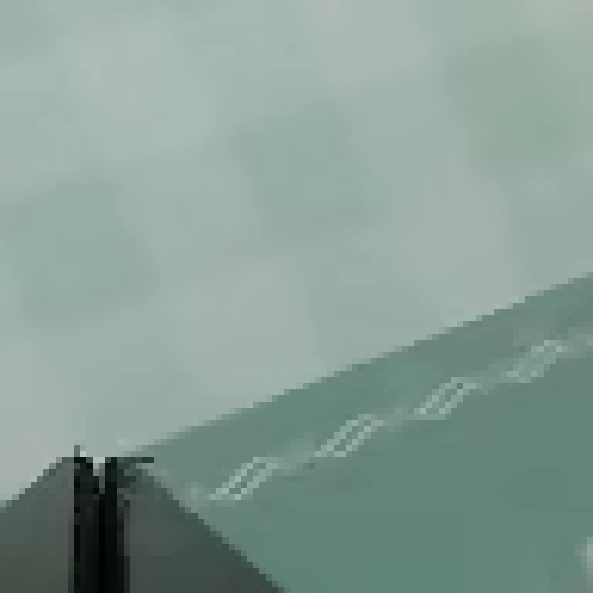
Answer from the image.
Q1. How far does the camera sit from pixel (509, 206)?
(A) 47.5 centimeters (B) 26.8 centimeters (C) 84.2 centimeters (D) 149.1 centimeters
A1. A

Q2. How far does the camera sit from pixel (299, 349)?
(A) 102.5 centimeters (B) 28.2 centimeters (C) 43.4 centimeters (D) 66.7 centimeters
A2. C

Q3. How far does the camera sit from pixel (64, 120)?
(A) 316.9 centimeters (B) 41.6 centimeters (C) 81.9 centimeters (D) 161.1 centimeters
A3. B

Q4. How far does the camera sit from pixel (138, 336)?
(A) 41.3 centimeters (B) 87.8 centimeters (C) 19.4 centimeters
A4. A

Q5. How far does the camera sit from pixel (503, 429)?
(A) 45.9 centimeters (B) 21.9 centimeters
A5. A

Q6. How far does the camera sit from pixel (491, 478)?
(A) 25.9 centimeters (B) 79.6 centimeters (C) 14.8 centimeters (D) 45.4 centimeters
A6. D

